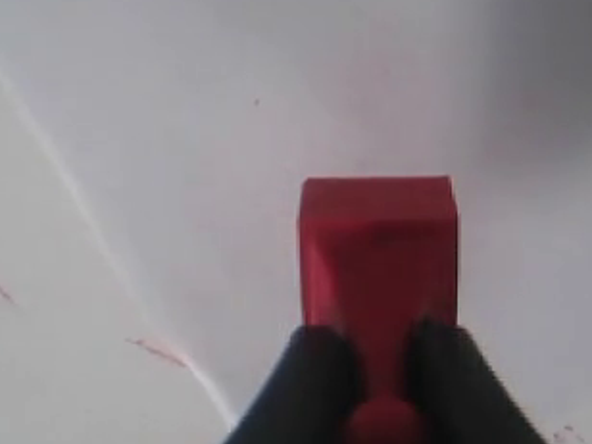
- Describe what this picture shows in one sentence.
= A red rectangular block sits between the dark, blurry fingers of a gripper, above a pale surface with a few reddish marks.
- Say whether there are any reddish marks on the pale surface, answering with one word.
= Yes
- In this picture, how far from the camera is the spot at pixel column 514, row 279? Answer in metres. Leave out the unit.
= 0.166
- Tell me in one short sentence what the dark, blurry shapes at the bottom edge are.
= They appear to be the gripper's fingers.
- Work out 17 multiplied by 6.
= It is 102.
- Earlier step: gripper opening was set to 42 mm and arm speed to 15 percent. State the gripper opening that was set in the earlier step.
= 42 mm
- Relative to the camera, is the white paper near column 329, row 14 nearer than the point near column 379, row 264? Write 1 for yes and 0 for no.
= 0
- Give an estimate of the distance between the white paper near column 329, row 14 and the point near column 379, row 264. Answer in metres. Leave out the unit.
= 0.053
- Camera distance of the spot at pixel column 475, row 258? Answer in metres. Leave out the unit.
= 0.165
